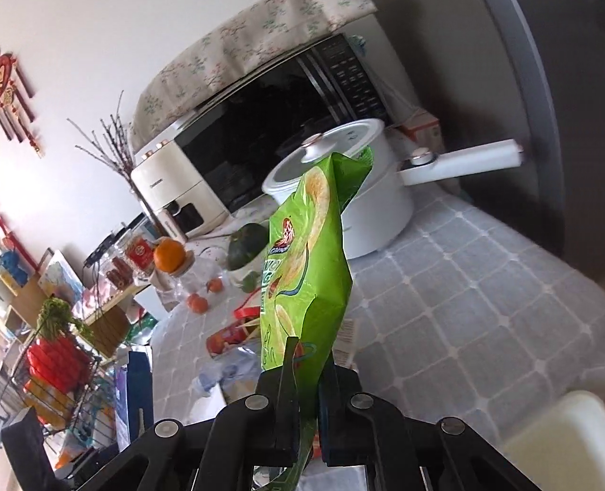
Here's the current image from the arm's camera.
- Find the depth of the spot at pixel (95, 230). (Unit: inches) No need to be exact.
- 43 inches
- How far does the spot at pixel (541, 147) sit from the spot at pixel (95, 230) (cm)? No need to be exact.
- 152 centimetres
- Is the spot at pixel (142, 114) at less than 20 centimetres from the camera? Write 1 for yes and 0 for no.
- 0
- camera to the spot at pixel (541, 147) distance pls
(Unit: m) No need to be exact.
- 0.33 metres
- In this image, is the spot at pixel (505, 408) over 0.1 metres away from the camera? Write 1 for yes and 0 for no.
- 1
